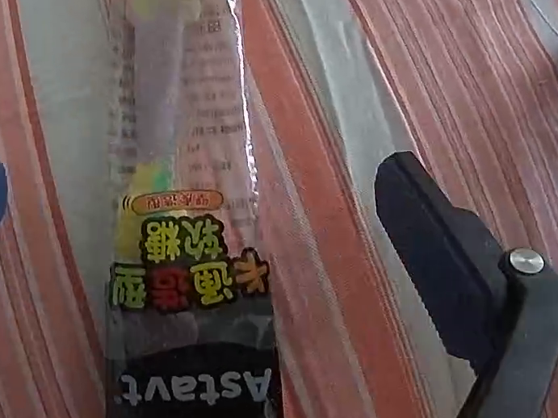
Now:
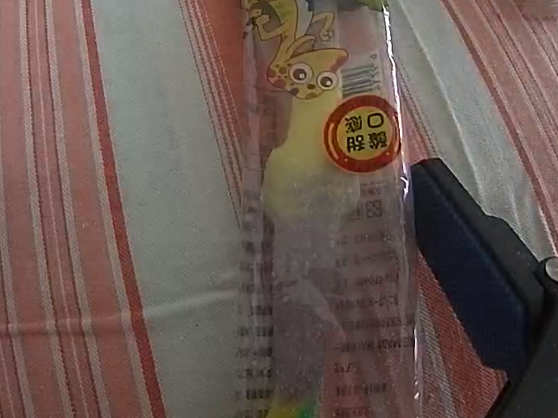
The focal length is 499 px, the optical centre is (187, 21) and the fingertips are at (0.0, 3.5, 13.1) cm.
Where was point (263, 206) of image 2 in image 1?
[126, 19]
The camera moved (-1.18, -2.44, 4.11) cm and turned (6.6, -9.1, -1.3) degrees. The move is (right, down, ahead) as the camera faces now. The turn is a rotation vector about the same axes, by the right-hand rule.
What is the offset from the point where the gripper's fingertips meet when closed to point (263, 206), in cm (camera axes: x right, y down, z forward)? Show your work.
In image 1: (126, 19)
Lens distortion: too large to triangulate
Depth ≈ 10.4 cm
Right of the camera ≈ 1.7 cm
Down from the camera ≈ 4.1 cm
From the fingertips = (right, down, depth) - fingertips = (1.7, 4.1, 10.4) - (0.0, 3.5, 13.1) = (1.7, 0.6, -2.7) cm
If I closed now, would that point be between the fingertips? maybe
